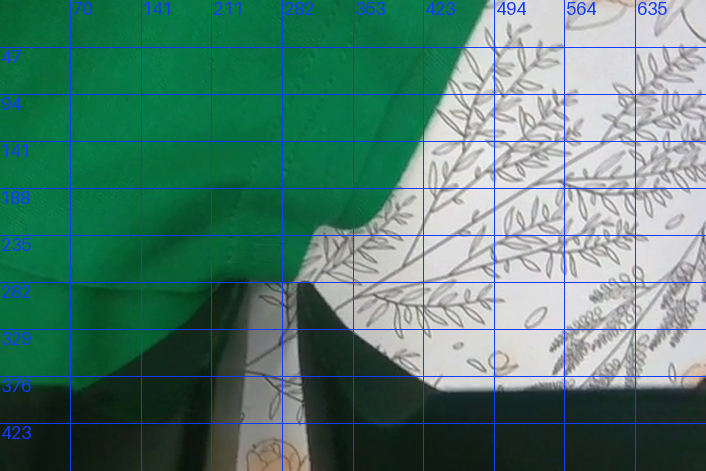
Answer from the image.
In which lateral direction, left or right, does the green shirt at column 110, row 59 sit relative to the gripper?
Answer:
Left.
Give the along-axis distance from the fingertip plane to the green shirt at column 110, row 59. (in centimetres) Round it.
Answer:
3 cm.
